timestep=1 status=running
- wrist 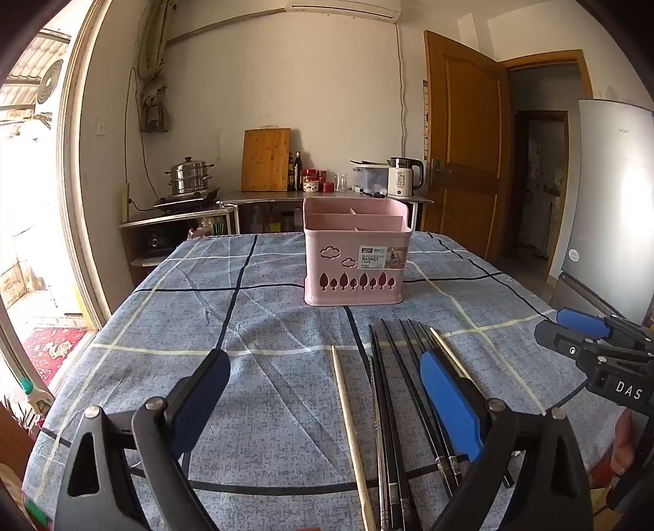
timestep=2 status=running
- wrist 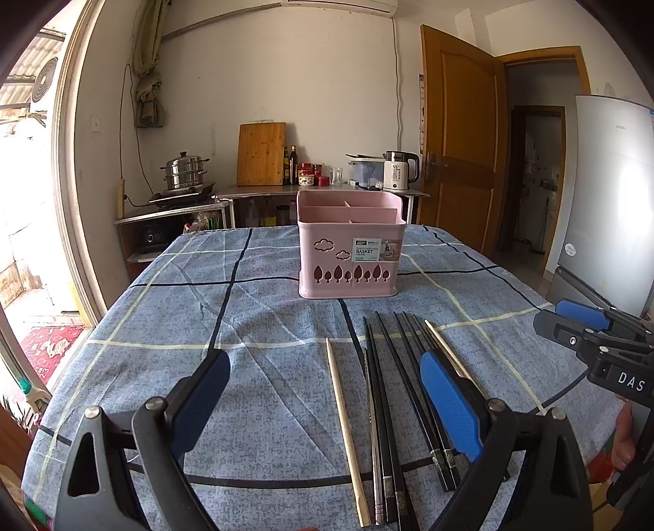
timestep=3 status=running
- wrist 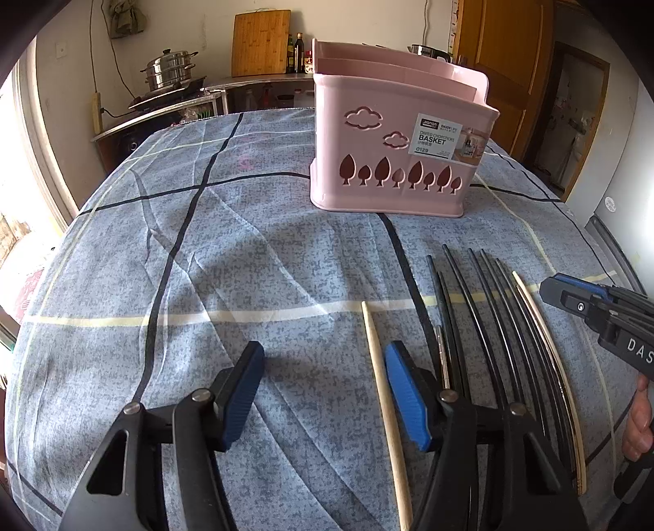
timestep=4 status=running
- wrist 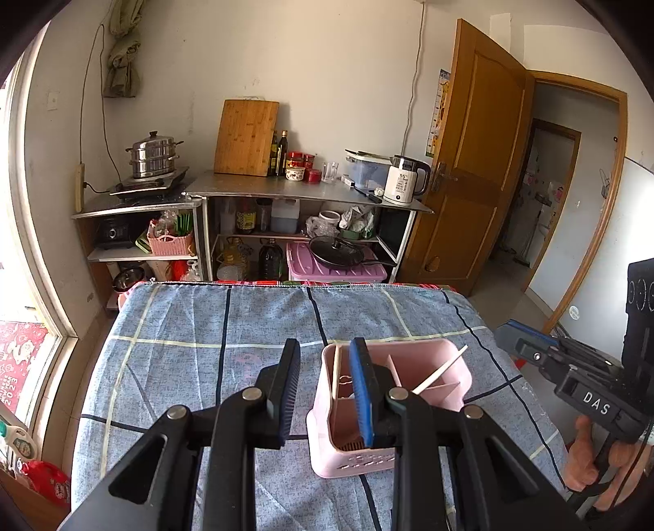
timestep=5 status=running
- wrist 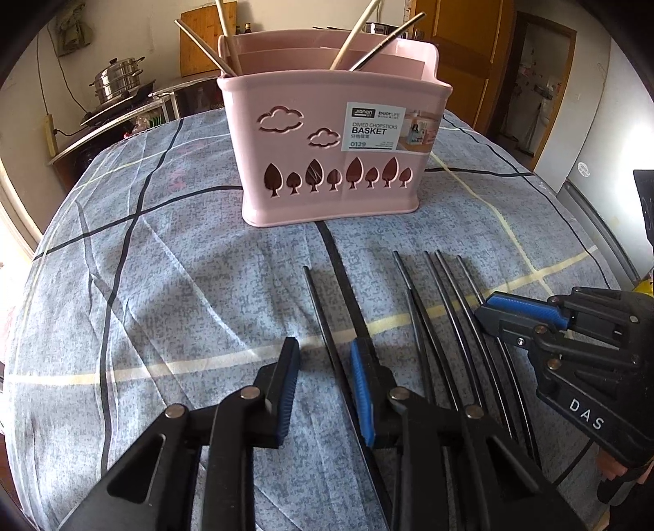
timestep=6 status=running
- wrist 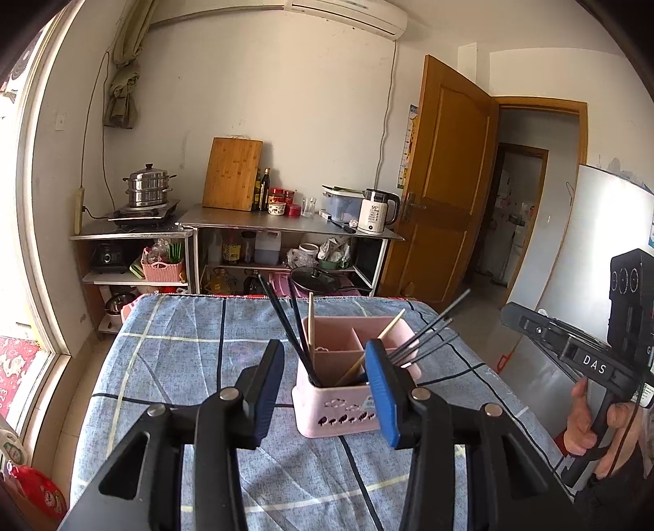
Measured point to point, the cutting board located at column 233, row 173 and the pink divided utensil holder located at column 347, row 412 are one hundred forty-four centimetres apart.
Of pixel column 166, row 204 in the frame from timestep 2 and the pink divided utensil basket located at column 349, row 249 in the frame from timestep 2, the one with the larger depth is pixel column 166, row 204 in the frame from timestep 2.
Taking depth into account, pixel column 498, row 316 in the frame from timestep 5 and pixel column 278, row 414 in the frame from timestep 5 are thirteen centimetres apart.
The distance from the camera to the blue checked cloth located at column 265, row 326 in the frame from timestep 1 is thirty centimetres.
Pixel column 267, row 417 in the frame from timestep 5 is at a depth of seven centimetres.
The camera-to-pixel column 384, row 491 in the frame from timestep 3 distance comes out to eight centimetres.
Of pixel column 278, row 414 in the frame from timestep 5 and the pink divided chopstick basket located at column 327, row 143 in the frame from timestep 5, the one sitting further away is the pink divided chopstick basket located at column 327, row 143 in the frame from timestep 5.
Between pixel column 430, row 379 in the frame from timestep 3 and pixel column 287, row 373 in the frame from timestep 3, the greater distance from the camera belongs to pixel column 287, row 373 in the frame from timestep 3.
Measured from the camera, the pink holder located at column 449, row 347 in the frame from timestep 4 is twenty-five centimetres away.
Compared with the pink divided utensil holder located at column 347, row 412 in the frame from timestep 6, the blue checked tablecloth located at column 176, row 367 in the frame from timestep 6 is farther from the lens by six centimetres.
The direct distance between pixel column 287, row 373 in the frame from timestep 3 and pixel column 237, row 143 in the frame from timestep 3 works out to thirty-one centimetres.
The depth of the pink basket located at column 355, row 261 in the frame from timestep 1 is thirty-four centimetres.
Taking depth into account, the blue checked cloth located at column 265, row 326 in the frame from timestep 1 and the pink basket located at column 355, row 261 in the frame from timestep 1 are fifteen centimetres apart.
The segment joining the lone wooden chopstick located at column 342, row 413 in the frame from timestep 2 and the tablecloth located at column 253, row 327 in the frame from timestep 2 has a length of fifteen centimetres.
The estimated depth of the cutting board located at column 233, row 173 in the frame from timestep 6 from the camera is one hundred thirty-four centimetres.
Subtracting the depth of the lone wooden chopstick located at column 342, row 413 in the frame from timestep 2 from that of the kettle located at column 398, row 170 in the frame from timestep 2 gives one hundred seven centimetres.
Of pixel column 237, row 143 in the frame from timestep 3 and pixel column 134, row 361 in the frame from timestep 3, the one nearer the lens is pixel column 134, row 361 in the frame from timestep 3.
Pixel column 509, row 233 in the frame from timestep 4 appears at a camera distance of two hundred seventy-seven centimetres.
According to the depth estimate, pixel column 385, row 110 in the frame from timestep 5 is twelve centimetres from the camera.
